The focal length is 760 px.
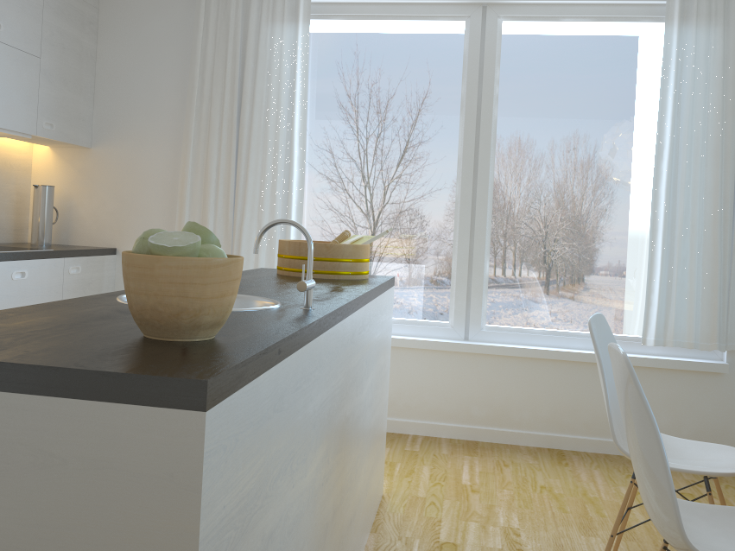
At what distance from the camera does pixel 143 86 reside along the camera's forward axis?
452cm

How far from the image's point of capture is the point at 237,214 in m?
4.36

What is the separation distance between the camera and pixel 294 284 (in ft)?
8.45

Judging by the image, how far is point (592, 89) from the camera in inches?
168

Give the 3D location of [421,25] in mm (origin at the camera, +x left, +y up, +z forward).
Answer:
(-311, 1450, 4368)

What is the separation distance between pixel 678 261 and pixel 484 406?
1.30 metres

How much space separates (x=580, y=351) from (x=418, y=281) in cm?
97

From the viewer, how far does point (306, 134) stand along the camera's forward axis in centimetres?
438

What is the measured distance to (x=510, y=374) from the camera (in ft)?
14.2

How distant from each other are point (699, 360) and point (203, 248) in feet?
11.8

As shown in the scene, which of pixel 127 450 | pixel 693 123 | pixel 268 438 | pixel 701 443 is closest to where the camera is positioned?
pixel 127 450

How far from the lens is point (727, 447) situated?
268 centimetres

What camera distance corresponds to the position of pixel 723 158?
4.03m

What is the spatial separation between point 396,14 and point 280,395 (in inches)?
136

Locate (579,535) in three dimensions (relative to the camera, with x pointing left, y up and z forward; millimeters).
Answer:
(-825, -1011, 3090)

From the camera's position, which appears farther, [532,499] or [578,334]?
[578,334]

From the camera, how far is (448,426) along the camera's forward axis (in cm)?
437

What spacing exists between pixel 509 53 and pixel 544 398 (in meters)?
1.94

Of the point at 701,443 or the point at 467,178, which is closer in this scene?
the point at 701,443

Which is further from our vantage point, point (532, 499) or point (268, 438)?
point (532, 499)

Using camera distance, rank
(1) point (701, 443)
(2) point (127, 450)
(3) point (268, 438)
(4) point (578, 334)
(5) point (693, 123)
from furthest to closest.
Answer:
(4) point (578, 334) > (5) point (693, 123) > (1) point (701, 443) > (3) point (268, 438) > (2) point (127, 450)

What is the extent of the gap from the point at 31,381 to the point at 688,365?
3818 mm

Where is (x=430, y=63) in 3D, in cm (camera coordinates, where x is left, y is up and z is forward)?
(-37, 123, 438)
